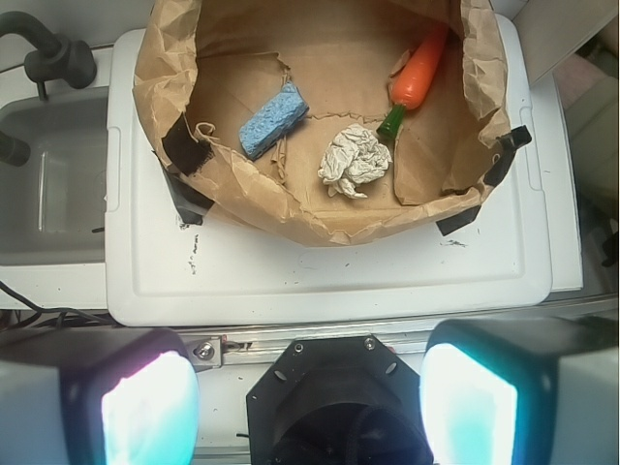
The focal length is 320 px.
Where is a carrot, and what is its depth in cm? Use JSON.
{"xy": [417, 76], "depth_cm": 26.6}
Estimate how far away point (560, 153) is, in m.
0.291
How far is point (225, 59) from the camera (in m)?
0.293
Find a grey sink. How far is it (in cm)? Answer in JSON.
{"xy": [48, 184], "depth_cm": 32.1}
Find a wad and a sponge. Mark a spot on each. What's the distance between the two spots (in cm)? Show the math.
Wad: at (355, 160), depth ≈ 25.9 cm
Sponge: at (273, 119), depth ≈ 26.5 cm
Difference across the image ≈ 7.5 cm
Depth difference = 26.5 - 25.9 = 0.6 cm
Total distance = √(difference across the image² + depth difference²) = √(7.5² + 0.6²) = 7.5 cm
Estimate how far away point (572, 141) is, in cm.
29.2
